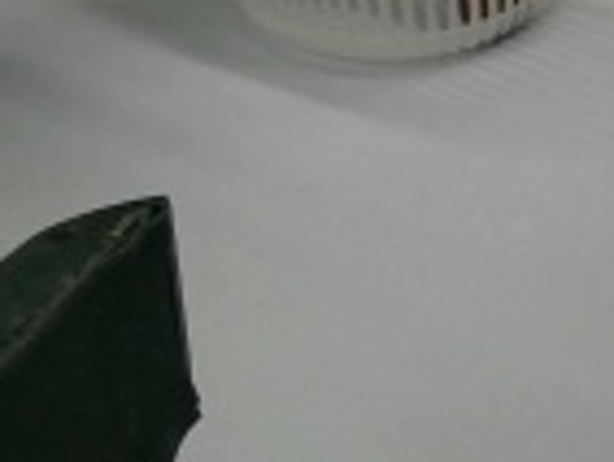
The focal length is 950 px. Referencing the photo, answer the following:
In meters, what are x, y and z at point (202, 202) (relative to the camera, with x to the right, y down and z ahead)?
(-0.028, -0.008, 0.284)

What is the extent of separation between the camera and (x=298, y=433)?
210 mm

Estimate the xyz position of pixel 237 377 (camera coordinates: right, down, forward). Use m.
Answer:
(-0.014, 0.033, 0.227)

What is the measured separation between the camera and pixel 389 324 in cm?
22.8

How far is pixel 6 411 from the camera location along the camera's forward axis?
0.234ft

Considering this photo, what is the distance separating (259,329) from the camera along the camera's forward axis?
0.238 metres

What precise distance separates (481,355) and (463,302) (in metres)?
0.018

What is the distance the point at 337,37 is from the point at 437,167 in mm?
69

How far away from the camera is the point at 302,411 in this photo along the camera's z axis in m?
0.214

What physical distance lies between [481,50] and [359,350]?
0.138 meters

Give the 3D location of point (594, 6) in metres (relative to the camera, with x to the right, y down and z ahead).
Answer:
(0.102, -0.081, 0.325)

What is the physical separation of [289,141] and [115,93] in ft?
0.257

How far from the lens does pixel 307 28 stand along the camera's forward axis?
0.325 m

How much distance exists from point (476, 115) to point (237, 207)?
7.6 centimetres

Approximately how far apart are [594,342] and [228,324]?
0.291ft

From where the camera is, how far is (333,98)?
0.313 metres

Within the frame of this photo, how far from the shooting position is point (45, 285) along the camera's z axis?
7.9 centimetres

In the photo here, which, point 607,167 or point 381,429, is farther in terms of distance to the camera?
point 607,167

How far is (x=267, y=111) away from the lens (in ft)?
1.033
